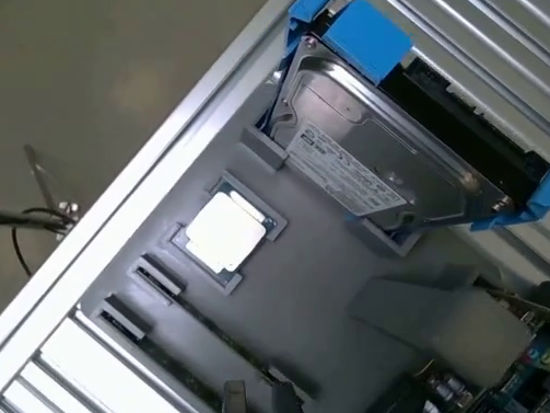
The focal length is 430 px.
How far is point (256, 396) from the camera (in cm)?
29.0
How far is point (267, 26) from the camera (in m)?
0.310
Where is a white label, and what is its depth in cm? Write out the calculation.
Position in the image: (317, 155)
Edge pixels: (295, 137), (383, 210)
Apparent span = sqrt((383 - 295)^2 + (210 - 137)^2) = 114 px
Real span ≈ 6.1 cm
Distance = focal length * real span / apparent span = 430 * 6.1 / 114 = 23.0 cm
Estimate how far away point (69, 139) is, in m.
1.178
